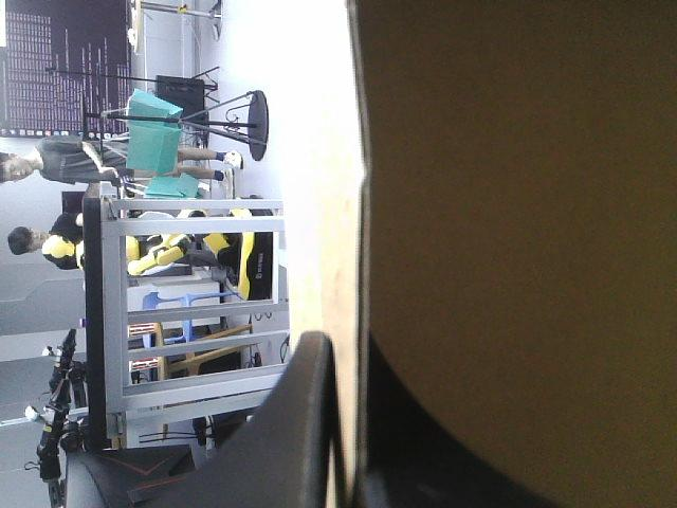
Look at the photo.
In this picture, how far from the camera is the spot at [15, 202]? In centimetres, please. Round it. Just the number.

431

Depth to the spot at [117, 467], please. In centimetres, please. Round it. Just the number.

160

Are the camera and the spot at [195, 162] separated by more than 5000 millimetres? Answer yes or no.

No.

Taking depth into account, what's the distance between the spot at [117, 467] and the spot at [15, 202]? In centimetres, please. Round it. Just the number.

346

